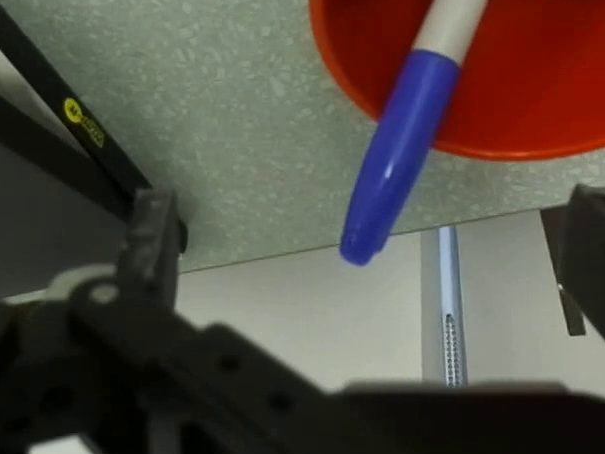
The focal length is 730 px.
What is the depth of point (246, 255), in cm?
37.0
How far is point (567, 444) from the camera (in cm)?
8.7
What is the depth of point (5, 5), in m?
0.29
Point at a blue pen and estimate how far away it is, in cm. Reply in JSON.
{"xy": [433, 65], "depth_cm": 16.5}
